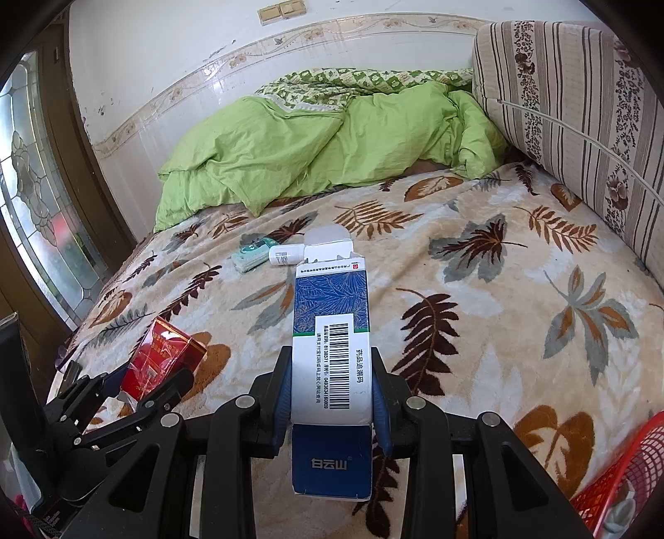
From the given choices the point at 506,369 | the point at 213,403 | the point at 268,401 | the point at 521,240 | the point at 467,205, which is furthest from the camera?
the point at 467,205

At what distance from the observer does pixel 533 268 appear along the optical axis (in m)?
0.238

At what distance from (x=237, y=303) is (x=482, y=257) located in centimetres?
33.3

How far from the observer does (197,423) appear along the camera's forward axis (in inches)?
2.72

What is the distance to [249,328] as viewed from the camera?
11.47 inches

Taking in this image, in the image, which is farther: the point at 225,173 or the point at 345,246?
the point at 225,173

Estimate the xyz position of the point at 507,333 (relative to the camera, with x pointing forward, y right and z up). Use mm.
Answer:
(188, 164, -43)

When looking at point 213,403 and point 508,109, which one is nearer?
point 213,403

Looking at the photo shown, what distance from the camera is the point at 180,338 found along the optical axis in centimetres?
16.6

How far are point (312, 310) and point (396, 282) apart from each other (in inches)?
7.68

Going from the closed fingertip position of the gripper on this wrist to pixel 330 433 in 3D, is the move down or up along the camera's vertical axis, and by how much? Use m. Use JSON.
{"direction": "down", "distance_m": 0.024}

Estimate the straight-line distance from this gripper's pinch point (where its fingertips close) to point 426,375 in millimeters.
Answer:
103

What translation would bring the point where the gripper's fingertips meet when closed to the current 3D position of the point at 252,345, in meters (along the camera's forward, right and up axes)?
(0.137, -0.083, -0.029)

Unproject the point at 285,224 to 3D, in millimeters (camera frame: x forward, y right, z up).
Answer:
(500, -86, 125)

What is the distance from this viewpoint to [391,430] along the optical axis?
0.068 metres

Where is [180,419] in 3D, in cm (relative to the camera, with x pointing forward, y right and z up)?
(6.4, -4.7, -4.3)

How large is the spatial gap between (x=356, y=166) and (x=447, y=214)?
0.313m

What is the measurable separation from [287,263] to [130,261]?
0.640 meters

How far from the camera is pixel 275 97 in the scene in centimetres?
58.9

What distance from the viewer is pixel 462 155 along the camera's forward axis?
1.546 ft

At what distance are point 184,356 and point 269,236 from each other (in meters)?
0.340

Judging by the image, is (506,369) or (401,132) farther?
(401,132)

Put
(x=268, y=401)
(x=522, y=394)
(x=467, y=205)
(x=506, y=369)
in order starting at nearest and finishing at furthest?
(x=268, y=401)
(x=522, y=394)
(x=506, y=369)
(x=467, y=205)

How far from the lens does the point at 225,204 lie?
25.96 inches

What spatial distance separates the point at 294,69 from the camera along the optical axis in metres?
0.670

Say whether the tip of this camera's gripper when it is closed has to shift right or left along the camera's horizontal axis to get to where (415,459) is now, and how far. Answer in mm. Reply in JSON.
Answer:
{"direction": "right", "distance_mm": 23}

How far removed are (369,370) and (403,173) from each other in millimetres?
602
